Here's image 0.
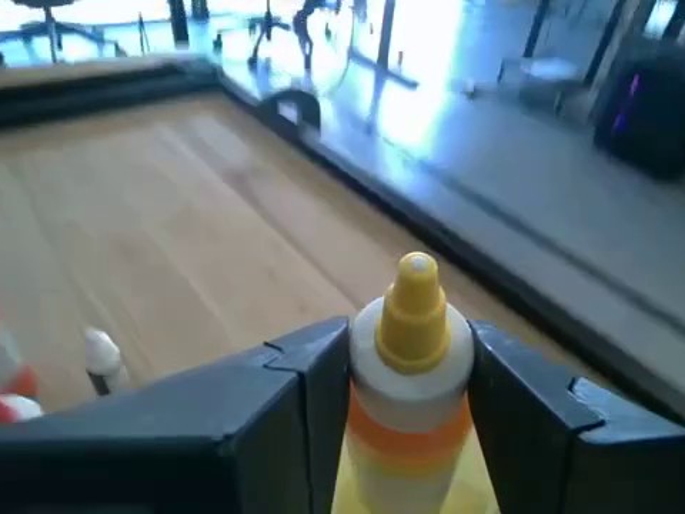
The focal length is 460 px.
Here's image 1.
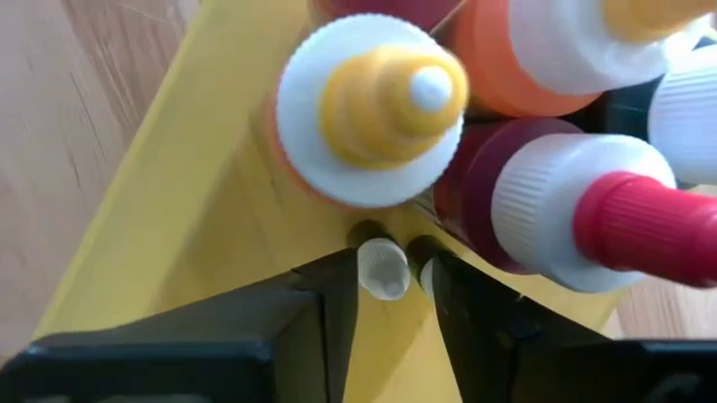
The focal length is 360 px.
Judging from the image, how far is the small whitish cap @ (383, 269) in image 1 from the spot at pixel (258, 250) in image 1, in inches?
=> 2.3
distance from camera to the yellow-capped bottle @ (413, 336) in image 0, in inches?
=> 3.5
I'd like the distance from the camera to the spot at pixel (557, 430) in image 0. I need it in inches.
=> 2.4
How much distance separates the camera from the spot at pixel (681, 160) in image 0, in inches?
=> 87.5
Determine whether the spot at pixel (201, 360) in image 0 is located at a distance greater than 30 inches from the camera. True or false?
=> False.
